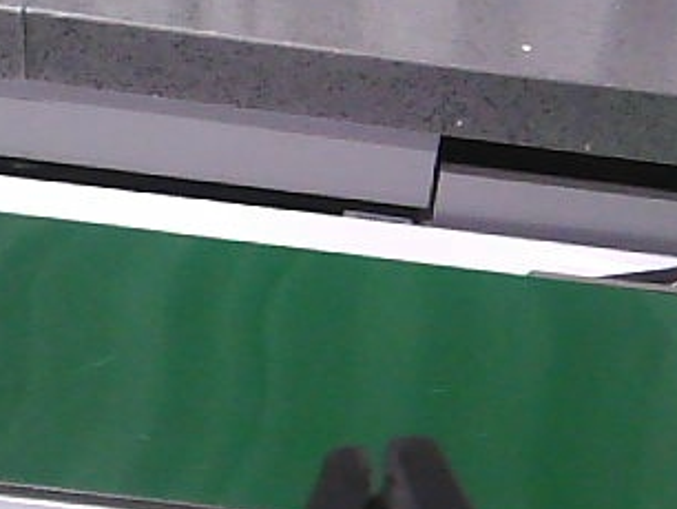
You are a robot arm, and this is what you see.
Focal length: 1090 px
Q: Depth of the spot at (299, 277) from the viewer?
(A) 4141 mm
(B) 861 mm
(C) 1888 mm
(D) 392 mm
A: D
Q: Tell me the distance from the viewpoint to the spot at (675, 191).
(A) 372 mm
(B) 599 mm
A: B
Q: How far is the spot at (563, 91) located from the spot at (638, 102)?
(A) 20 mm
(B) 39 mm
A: B
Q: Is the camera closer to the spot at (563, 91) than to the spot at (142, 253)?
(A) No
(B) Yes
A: A
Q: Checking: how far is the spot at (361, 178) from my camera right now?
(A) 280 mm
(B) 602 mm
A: B
